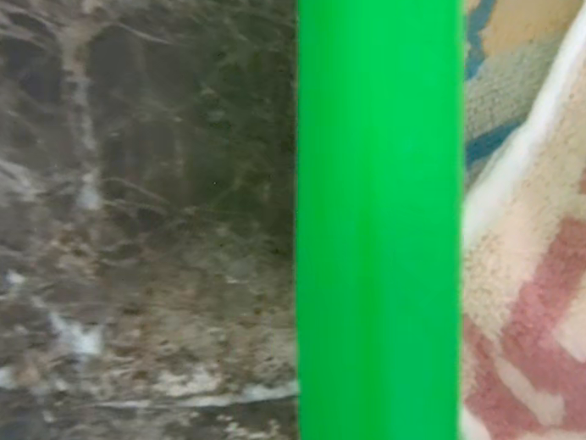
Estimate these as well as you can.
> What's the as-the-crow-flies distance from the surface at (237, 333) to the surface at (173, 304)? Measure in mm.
18 mm or so.
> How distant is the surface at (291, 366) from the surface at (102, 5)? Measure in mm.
I'd say 95 mm.
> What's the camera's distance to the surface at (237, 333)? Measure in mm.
Close to 154 mm.
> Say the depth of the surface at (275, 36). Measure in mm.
Maybe 157 mm.
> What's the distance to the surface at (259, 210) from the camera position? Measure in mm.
About 155 mm.
